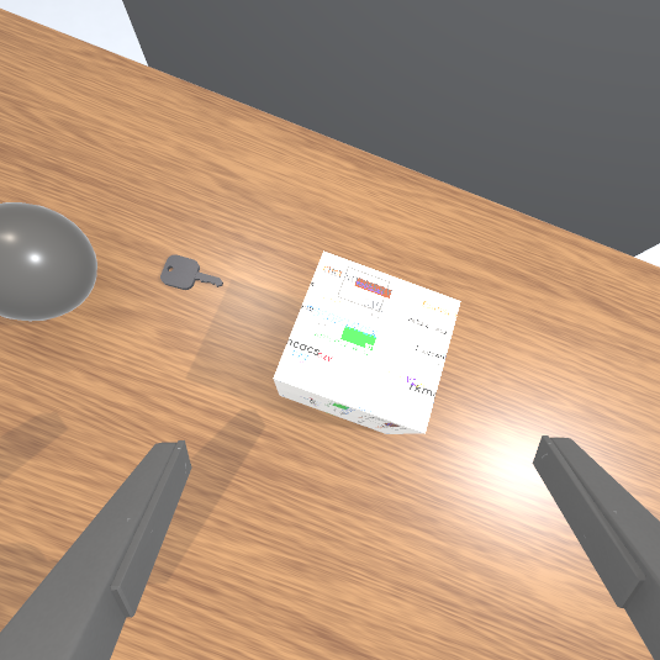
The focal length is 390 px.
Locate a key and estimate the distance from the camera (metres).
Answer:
(185,273), 0.264 metres

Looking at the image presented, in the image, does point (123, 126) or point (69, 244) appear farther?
point (123, 126)

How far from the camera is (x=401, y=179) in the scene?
304 millimetres

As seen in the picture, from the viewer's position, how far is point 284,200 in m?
0.29

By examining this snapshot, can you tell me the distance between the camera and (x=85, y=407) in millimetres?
240

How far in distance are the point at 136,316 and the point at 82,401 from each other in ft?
0.20

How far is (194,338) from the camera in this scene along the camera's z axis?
0.842ft

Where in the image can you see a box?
[368, 347]

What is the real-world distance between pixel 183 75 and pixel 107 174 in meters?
0.65

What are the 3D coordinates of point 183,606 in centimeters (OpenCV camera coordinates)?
(-8.2, 15.4, 21.6)

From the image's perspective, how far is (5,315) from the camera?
0.21 metres

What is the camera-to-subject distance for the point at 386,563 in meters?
0.23

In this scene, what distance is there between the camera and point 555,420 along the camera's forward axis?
264 millimetres

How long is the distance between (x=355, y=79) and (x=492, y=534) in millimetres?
680

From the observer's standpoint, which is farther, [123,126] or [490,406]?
[123,126]

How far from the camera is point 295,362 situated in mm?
179

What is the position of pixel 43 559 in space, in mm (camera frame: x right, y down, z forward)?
(-159, 128, 217)

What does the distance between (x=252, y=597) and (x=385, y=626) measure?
0.08 m

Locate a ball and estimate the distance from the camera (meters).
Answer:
(37, 263), 0.202 meters
